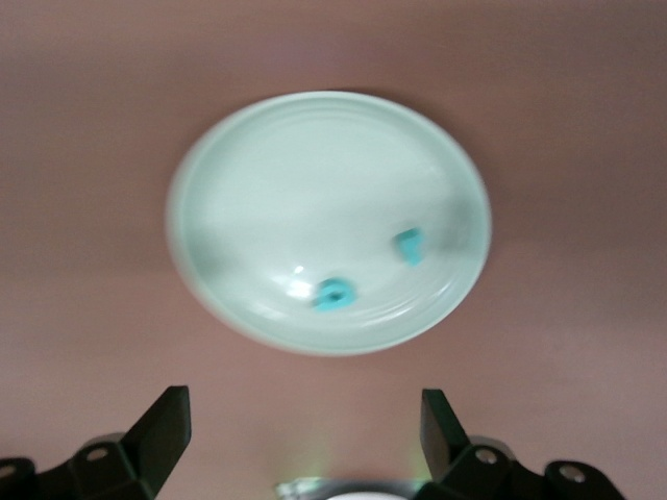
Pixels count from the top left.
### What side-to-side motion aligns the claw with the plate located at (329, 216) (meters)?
0.008 m to the right

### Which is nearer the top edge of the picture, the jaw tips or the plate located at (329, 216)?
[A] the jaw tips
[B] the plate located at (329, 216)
B

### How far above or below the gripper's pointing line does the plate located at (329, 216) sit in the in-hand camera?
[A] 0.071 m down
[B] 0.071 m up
B

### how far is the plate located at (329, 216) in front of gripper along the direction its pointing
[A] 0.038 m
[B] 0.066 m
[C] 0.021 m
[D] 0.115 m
D

